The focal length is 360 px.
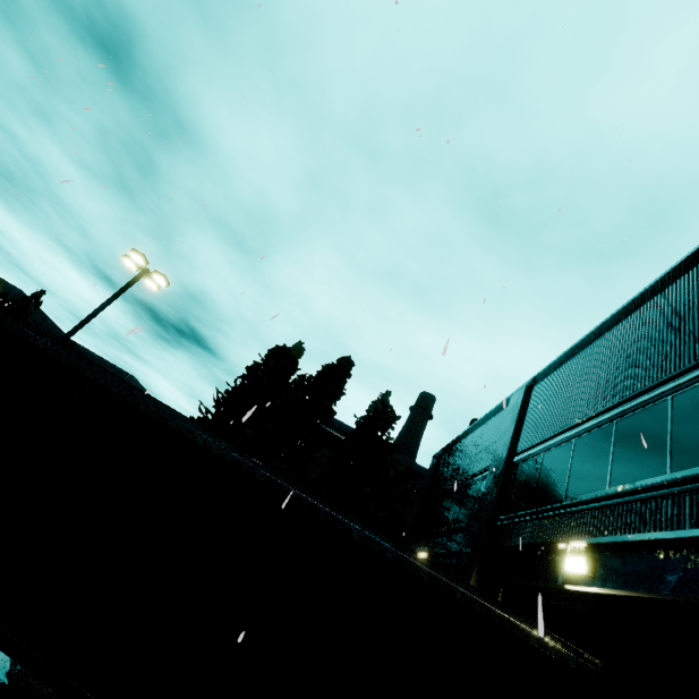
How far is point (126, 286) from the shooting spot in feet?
55.3

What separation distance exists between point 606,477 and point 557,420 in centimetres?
242

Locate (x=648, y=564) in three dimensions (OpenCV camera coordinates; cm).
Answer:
(370, 268, 447)

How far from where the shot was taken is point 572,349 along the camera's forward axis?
912cm

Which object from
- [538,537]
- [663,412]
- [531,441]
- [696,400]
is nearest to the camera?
[696,400]

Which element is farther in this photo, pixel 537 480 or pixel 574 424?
pixel 537 480

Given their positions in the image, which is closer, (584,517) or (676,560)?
(676,560)

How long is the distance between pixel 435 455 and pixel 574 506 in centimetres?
1208

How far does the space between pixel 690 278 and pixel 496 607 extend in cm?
652

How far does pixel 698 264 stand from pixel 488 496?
22.1 ft

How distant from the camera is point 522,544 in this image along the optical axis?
22.4ft

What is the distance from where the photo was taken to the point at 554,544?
5939mm

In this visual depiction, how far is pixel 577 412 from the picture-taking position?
782 cm

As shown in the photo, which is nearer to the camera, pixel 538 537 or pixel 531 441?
pixel 538 537

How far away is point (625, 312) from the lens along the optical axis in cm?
770

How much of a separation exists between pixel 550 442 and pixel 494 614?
207 inches

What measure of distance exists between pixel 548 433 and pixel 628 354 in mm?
2531

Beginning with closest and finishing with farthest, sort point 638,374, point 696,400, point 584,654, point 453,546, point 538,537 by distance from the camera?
point 584,654, point 696,400, point 638,374, point 538,537, point 453,546

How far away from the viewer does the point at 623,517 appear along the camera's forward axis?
520 cm

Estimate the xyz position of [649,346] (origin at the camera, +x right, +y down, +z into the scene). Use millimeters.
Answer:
(5470, -58, 6569)

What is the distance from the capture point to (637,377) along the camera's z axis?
646 cm

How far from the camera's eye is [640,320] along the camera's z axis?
7.26m

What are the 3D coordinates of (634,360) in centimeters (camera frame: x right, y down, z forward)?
(536, 22, 677)
